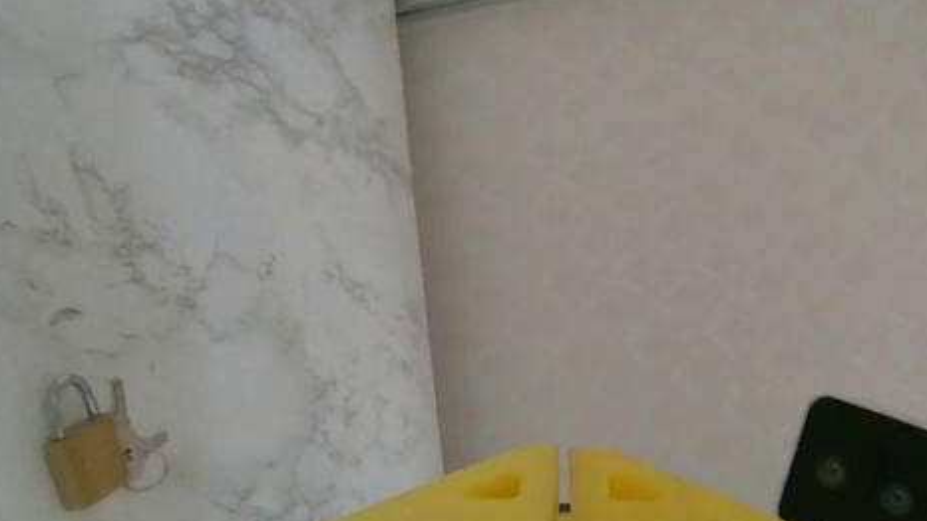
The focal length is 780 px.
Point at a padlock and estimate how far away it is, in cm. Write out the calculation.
Pixel: (84, 452)
Edge pixels: (64, 376), (96, 501)
Size in pixels = √((96 − 64)² + (501 − 376)²) = 129 px
Physical size ≈ 4.3 cm
Depth = focal length × physical size ÷ size in pixels = 780 × 4.3 ÷ 129 = 26.0 cm
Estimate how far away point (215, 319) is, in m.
0.358
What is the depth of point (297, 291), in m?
0.445
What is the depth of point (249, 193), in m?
0.409
